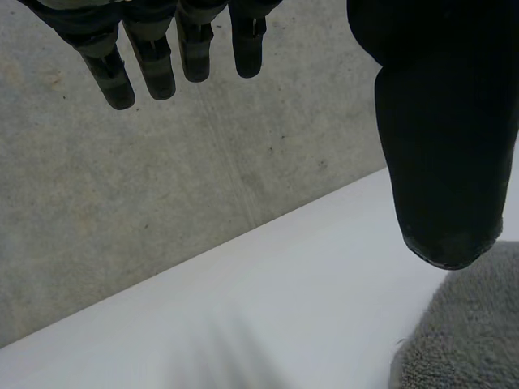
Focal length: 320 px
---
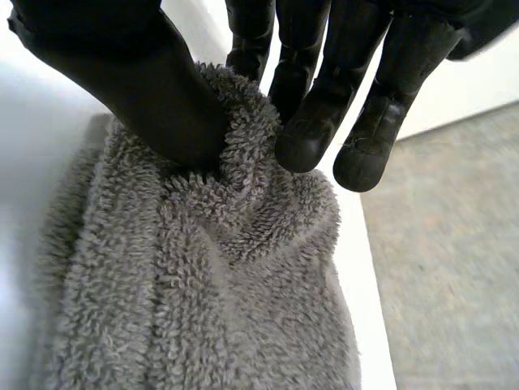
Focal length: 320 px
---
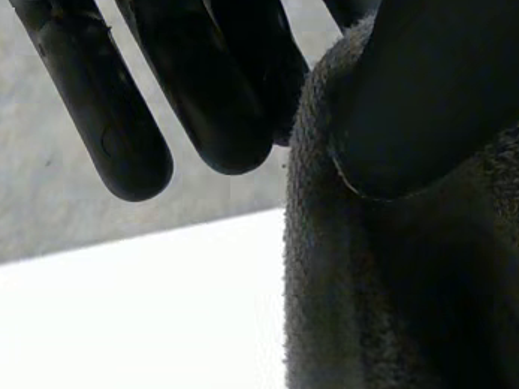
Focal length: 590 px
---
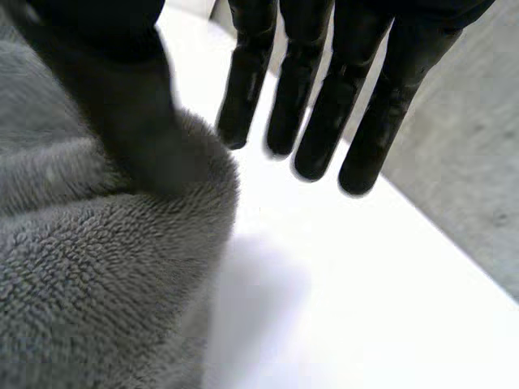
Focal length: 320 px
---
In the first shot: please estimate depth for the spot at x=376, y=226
The distance from the camera to the spot at x=376, y=226 is 21.7 inches.

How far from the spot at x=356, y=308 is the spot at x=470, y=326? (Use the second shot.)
The spot at x=470, y=326 and the spot at x=356, y=308 are 9.0 inches apart.

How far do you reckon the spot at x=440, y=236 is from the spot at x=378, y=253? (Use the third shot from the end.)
Straight-line distance, the spot at x=440, y=236 to the spot at x=378, y=253: 5.5 inches.

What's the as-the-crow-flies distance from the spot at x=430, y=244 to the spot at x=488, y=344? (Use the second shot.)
The estimated distance from the spot at x=488, y=344 to the spot at x=430, y=244 is 8.3 inches.

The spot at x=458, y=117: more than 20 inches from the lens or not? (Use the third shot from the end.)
yes

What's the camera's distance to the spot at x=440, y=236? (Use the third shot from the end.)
The camera sees the spot at x=440, y=236 at a depth of 27.7 inches.

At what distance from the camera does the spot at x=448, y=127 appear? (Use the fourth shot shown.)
The camera sees the spot at x=448, y=127 at a depth of 19.6 inches.

